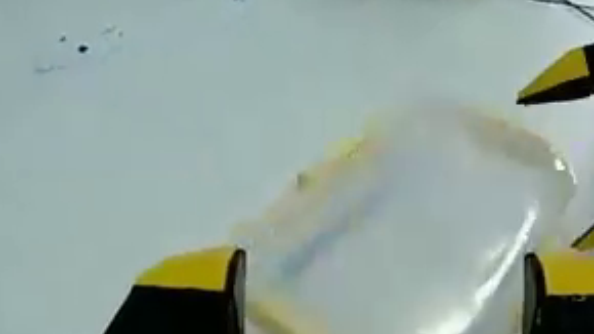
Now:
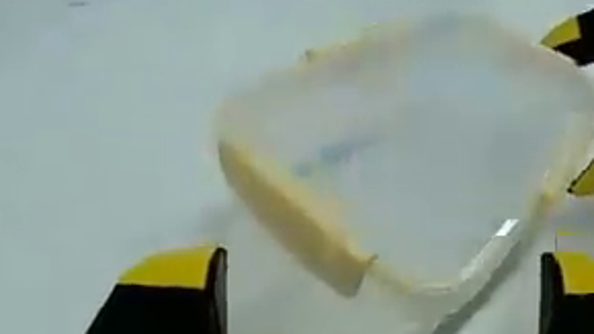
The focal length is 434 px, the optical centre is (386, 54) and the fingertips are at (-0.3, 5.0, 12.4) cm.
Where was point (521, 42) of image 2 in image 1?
[495, 124]
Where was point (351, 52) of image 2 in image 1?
[336, 163]
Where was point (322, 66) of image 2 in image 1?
[313, 185]
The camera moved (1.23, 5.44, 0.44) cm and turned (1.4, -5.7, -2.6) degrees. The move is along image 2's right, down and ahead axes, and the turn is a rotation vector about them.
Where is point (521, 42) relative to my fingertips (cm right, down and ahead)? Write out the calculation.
Match in image 1: (495, 124)
Lens distortion: small
Without the rotation = (495, 124) rotated by (-1.4, 5.7, 2.6) degrees = (539, 143)
Parallax in y = 143 − 42 = 101 px
Pixels from centre = 143 − 54 = 89 px
Depth = (focal length × move down − pixels from centre × move ahead) / parallax = (434 × 5.44 − 89 × 0.44) / 101 = (2360.96 − 39.16) / 101 = 2321.8 / 101 = 23.0 cm
Right of the camera ≈ 7.4 cm
Down from the camera ≈ -0.7 cm
From the fingertips = (right, down, depth) − fingertips = (7.4, -0.7, 23.0) − (-0.3, 5.0, 12.4) = (7.7, -5.7, 10.6) cm
Would the fingertips close on that exact spot? no
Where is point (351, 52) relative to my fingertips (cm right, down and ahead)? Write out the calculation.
Match in image 1: (336, 163)
Lens distortion: small
Without the rotation = (336, 163) rotated by (-1.4, 5.7, 2.6) degrees = (374, 172)
Parallax in y = 172 − 52 = 120 px
Pixels from centre = 172 − 54 = 118 px
Depth = (focal length × move down − pixels from centre × move ahead) / parallax = (434 × 5.44 − 118 × 0.44) / 120 = (2360.96 − 51.92) / 120 = 2309.04 / 120 = 19.2 cm
Right of the camera = (x − centre x) × depth / focal length = (351 − 386) × 19.2 / 434 = -1.5 cm
Down from the camera = (y − centre y) × depth / focal length = (52 − 54) × 19.2 / 434 = -0.1 cm
From the fingertips = (right, down, depth) − fingertips = (-1.5, -0.1, 19.2) − (-0.3, 5.0, 12.4) = (-1.2, -5.1, 6.8) cm
Would the fingertips close on that exact spot? no
